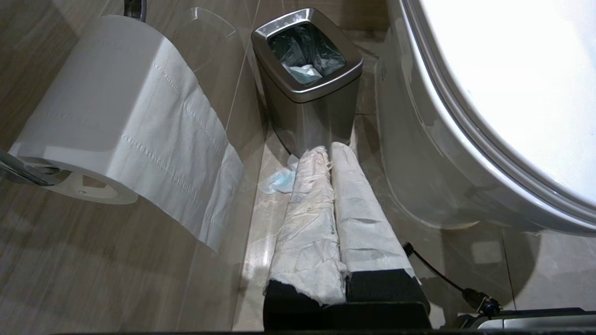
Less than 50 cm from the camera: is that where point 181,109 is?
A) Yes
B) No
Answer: A
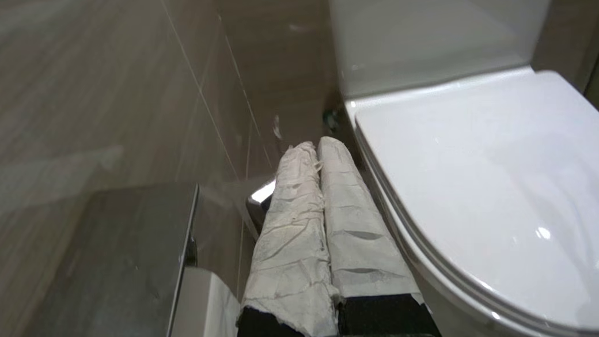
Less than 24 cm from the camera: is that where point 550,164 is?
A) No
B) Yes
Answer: A
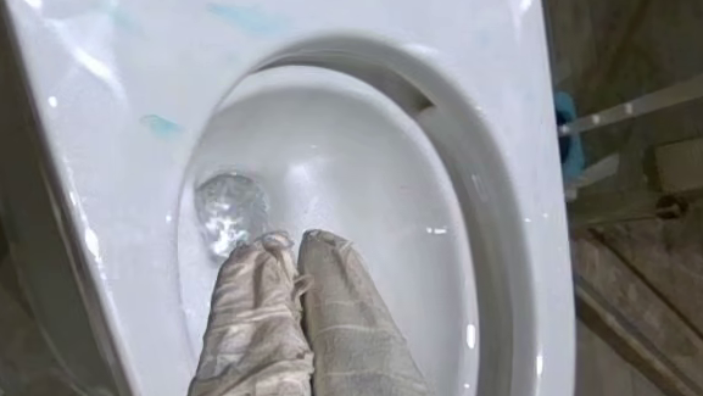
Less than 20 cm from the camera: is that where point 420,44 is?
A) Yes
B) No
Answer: B
